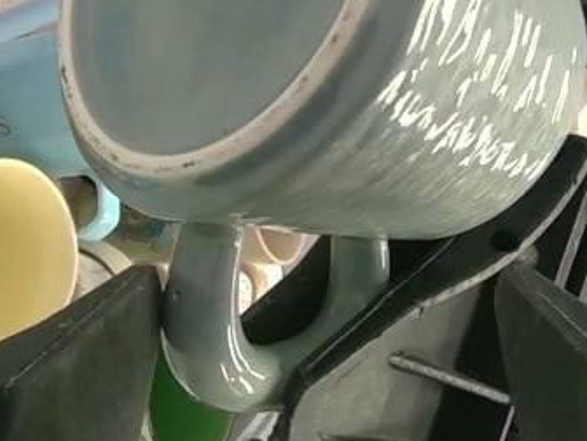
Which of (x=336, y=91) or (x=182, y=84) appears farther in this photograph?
(x=182, y=84)

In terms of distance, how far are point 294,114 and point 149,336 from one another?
54mm

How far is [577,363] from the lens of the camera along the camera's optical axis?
0.332 feet

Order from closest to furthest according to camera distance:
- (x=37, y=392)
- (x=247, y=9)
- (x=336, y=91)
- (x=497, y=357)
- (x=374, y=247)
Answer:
(x=37, y=392), (x=336, y=91), (x=247, y=9), (x=374, y=247), (x=497, y=357)

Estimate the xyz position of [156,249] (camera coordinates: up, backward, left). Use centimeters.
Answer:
(-1.9, -51.3, 9.1)

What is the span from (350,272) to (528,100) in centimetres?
6.2

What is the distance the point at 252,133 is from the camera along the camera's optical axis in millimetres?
121

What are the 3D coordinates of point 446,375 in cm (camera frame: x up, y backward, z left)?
(-4.1, -19.8, -4.1)

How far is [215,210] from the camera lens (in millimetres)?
131

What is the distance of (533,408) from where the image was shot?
0.12 metres

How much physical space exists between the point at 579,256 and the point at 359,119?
0.13 m

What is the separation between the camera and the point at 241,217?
133mm

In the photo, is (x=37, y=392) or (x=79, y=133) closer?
(x=37, y=392)

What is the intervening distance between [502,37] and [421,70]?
23 mm

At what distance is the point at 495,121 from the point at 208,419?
38.0cm

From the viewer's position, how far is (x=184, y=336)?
148 millimetres

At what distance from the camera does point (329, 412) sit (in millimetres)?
170

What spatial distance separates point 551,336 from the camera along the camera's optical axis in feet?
0.37

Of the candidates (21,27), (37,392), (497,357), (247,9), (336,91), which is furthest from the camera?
(21,27)

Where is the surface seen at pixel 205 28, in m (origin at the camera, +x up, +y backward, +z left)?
(0.037, -0.143, 0.017)

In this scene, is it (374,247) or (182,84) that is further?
(374,247)

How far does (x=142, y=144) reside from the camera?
5.52 inches

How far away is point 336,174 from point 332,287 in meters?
0.07
